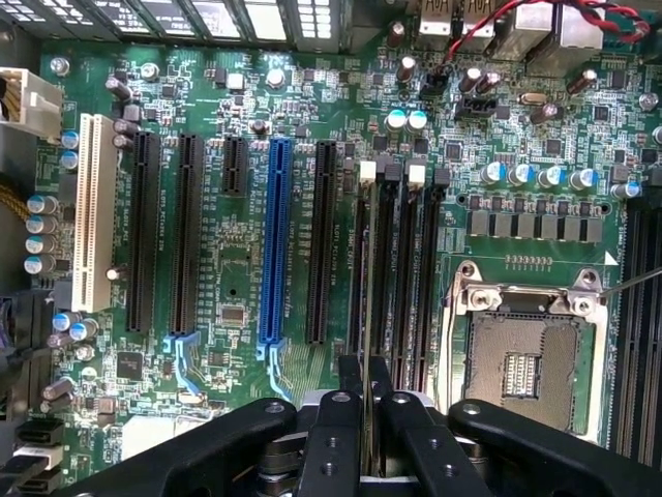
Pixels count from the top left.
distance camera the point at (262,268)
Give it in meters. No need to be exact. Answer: 0.19
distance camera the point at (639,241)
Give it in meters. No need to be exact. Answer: 0.18
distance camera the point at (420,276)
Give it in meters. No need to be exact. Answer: 0.18
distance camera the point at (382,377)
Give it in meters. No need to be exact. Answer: 0.14
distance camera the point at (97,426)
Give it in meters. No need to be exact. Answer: 0.19
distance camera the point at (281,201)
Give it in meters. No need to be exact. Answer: 0.18
